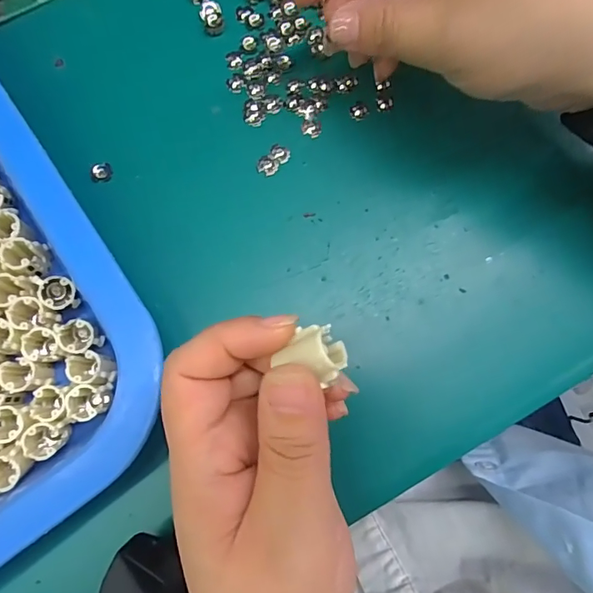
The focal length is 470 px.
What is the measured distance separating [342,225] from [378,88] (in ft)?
0.259

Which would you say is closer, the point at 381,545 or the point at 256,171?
the point at 256,171

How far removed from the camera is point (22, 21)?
0.249 metres

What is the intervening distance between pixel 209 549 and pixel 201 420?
3.8 cm

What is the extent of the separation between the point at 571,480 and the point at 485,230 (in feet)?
0.450

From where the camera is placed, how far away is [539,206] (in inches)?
9.00

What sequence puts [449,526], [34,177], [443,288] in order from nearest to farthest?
[34,177], [443,288], [449,526]

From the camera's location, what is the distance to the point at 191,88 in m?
0.245

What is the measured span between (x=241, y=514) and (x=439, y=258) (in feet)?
0.486

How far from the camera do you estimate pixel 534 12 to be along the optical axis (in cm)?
15.7

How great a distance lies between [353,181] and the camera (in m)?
0.235

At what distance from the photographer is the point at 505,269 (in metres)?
0.227

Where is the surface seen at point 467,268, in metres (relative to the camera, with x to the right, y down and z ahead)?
(0.083, -0.014, 0.227)

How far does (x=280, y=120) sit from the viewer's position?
24.1 cm

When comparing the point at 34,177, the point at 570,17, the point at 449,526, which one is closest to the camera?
the point at 570,17

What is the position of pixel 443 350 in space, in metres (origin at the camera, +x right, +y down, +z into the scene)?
(0.069, 0.025, 0.221)

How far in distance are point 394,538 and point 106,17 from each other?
32.7 cm

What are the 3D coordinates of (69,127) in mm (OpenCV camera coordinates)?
(-115, -85, 237)

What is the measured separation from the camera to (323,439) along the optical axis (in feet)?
0.476

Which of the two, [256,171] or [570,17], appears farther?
[256,171]

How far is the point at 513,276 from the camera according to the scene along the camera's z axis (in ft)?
0.743

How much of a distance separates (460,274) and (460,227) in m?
0.024

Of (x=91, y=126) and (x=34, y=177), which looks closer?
(x=34, y=177)
